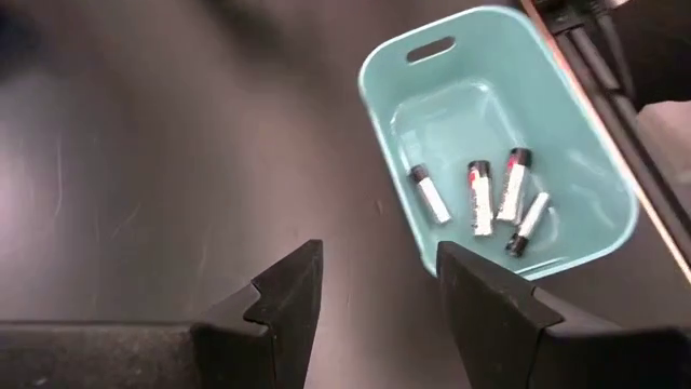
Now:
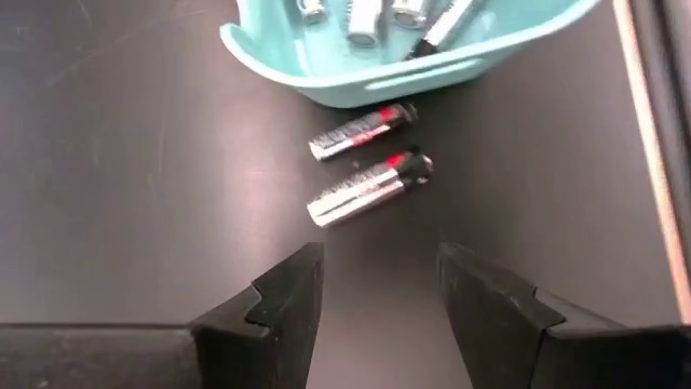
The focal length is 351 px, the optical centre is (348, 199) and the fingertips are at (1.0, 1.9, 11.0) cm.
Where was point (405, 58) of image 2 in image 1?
[507, 247]
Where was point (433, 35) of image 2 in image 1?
[523, 228]
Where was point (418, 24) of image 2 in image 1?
[514, 224]
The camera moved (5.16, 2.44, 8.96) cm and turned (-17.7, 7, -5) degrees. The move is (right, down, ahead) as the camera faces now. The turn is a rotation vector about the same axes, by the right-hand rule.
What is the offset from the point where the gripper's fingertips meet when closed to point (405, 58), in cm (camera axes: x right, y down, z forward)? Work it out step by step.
Same point in image 1: (507, 247)
Lens distortion: small
Without the rotation = (507, 247) rotated by (17.7, -7, 5) degrees = (458, 149)
Disparity in y = 149 − 58 = 91 px
Pixels from centre = 149 − 199 = -50 px
Depth = (focal length × move down − pixels from centre × move ahead) / disparity = (351 × 2.44 − (-50) × 8.96) / 91 = (856.44 − (-448)) / 91 = 1304.44 / 91 = 14.3 cm
Right of the camera = (x − centre x) × depth / focal length = (405 − 348) × 14.3 / 351 = 2.3 cm
Down from the camera = (y − centre y) × depth / focal length = (58 − 199) × 14.3 / 351 = -5.7 cm
Offset = (right, down, depth) − fingertips = (2.3, -5.7, 14.3) − (1.0, 1.9, 11.0) = (1.3, -7.6, 3.3) cm
Between the fingers? no
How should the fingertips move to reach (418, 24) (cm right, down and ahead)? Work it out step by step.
Same point in image 1: (514, 224)
Lens distortion: small
Without the rotation = (514, 224) rotated by (17.7, -7, 5) degrees = (469, 128)
Disparity in y = 128 − 24 = 104 px
Pixels from centre = 128 − 199 = -71 px
Depth = (focal length × move down − pixels from centre × move ahead) / disparity = (351 × 2.44 − (-71) × 8.96) / 104 = (856.44 − (-636.16)) / 104 = 1492.6 / 104 = 14.4 cm
Right of the camera = (x − centre x) × depth / focal length = (418 − 348) × 14.4 / 351 = 2.9 cm
Down from the camera = (y − centre y) × depth / focal length = (24 − 199) × 14.4 / 351 = -7.2 cm
Offset = (right, down, depth) − fingertips = (2.9, -7.2, 14.4) − (1.0, 1.9, 11.0) = (1.9, -9.1, 3.4) cm
Between the fingers? no
